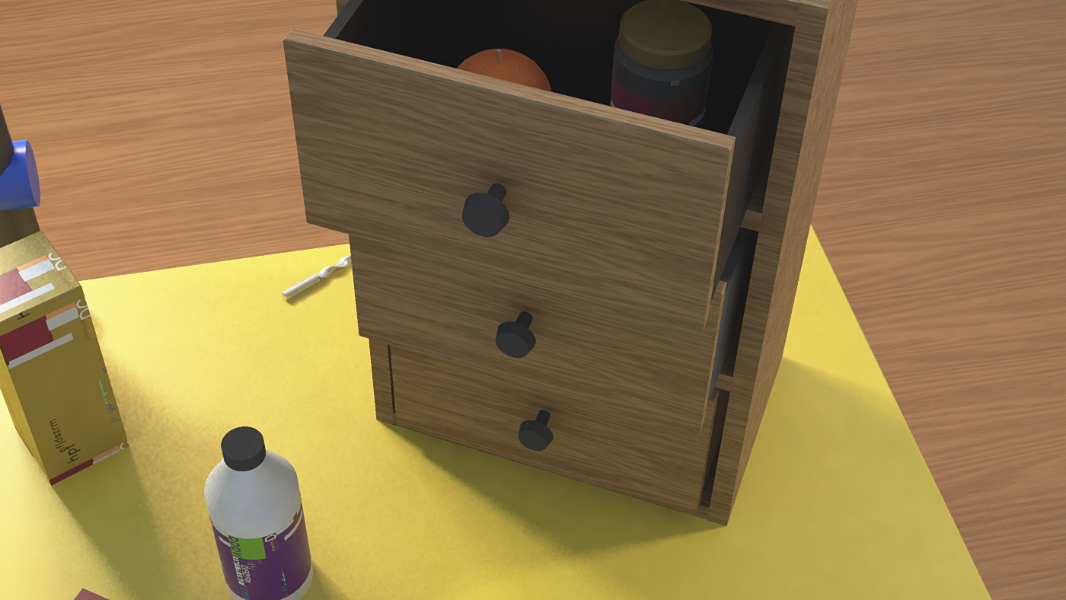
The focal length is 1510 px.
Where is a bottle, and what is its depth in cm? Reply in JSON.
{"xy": [258, 520], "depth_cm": 108.0}
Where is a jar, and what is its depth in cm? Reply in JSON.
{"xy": [663, 62], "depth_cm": 93.0}
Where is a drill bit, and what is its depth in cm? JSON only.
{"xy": [314, 279], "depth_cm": 139.7}
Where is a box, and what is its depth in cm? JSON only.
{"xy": [53, 363], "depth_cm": 115.9}
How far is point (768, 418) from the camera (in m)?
1.305
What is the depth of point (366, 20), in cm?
94.0
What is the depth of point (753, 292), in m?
1.029
